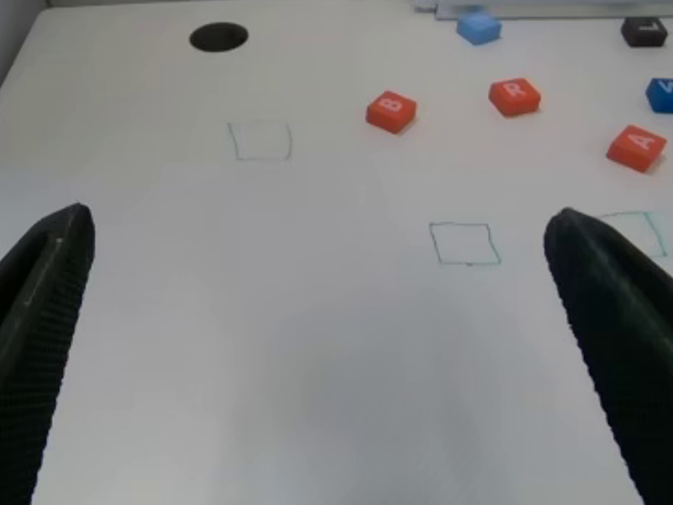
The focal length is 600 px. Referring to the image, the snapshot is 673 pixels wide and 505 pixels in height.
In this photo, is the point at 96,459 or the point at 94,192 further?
the point at 94,192

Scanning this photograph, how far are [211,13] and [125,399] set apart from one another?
0.450 m

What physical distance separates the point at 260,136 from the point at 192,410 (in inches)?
9.65

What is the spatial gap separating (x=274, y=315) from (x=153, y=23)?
40.0 centimetres

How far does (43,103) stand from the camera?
20.20 inches

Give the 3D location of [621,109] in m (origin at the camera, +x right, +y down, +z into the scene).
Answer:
(0.236, -0.120, 0.530)

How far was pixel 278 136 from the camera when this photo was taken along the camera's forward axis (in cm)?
48.9

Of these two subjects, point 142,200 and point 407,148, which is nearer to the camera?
point 142,200

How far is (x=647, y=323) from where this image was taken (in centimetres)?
9.6

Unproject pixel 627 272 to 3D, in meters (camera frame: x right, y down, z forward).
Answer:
(0.048, 0.003, 0.107)

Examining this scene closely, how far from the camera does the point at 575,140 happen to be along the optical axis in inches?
19.63

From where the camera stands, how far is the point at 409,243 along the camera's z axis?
41.7 centimetres

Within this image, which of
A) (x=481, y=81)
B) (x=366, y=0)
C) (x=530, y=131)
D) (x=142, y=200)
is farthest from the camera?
(x=366, y=0)

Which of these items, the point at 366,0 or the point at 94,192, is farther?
the point at 366,0

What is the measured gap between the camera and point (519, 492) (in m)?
0.307

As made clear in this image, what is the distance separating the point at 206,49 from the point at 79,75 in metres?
0.124

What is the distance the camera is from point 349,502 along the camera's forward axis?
0.297m

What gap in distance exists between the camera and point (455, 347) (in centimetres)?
36.2

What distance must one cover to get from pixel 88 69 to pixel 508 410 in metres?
0.470

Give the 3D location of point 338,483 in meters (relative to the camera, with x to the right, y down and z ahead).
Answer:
(0.000, 0.115, 0.303)

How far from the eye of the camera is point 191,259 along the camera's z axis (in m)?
0.398

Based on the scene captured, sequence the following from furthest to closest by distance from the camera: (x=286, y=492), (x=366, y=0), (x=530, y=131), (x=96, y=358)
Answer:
(x=366, y=0) > (x=530, y=131) > (x=96, y=358) > (x=286, y=492)
